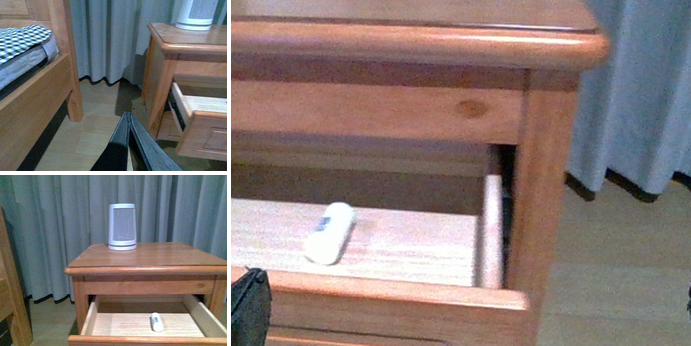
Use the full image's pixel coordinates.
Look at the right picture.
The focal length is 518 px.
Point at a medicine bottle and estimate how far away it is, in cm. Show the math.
Pixel: (329, 232)
Edges: (315, 226), (347, 240)
Size in pixels = √((347 − 315)² + (240 − 226)²) = 35 px
Physical size ≈ 3.3 cm
Distance from the camera = focal length × physical size / size in pixels = 518 × 3.3 / 35 = 48.8 cm
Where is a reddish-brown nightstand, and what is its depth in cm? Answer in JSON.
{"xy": [332, 37], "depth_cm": 35.7}
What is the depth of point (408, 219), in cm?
50.2
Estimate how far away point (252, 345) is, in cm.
9.3
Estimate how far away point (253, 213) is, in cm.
50.7
